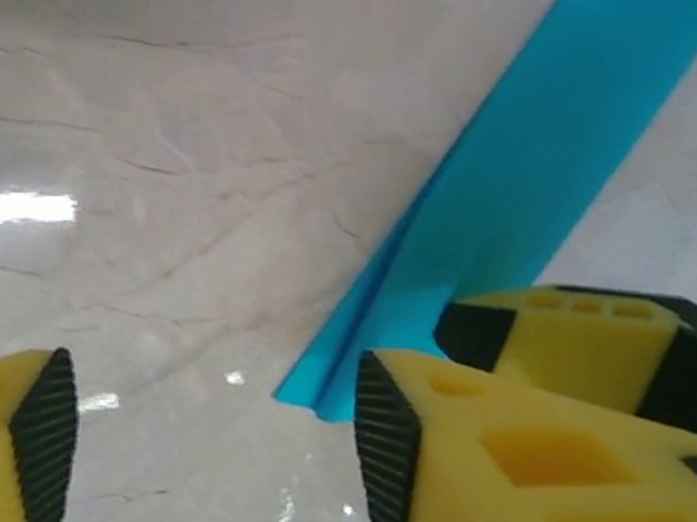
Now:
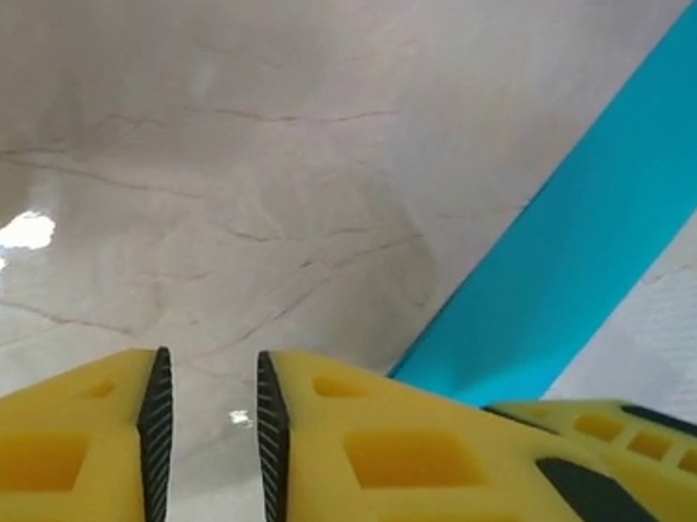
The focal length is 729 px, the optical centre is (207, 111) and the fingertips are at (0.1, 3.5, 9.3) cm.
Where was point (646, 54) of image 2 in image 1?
out of view
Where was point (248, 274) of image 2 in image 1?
[162, 210]
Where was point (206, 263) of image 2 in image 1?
[112, 199]
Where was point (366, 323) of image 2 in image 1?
[297, 256]
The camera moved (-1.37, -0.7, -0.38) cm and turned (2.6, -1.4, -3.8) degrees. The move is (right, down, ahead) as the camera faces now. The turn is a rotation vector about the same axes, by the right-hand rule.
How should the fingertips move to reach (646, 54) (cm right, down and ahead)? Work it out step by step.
Match in image 1: out of view, so can't triangulate
Depth by eye ≈ 18.5 cm
Right of the camera ≈ 11.3 cm
Down from the camera ≈ -1.5 cm
From the fingertips = (right, down, depth) - fingertips = (11.3, -1.5, 18.5) - (0.1, 3.5, 9.3) = (11.2, -5.0, 9.2) cm
Between the fingers? no
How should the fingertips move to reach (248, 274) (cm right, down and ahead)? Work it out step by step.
Match in image 1: (162, 210)
Lens distortion: small
With the camera's turn undone = (162, 210) rotated by (-2.6, 1.4, 3.8) degrees = (172, 241)
Disparity in x = 172 - 248 = -76 px
Pixels from centre = 172 - 207 = -35 px
Depth = (focal length · move right - pixels from centre · move ahead) / disparity = (729 · (-1.37) - (-35) · (-0.38)) / (-76) = (-998.73 - 13.3) / (-76) = -1012.03 / (-76) = 13.3 cm
Right of the camera = (x - centre x) · depth / focal length = (248 - 207) · 13.3 / 729 = 0.7 cm
Down from the camera = (y - centre y) · depth / focal length = (274 - 111) · 13.3 / 729 = 3.0 cm
From the fingertips = (right, down, depth) - fingertips = (0.7, 3.0, 13.3) - (0.1, 3.5, 9.3) = (0.6, -0.5, 4.0) cm
Between the fingers? no
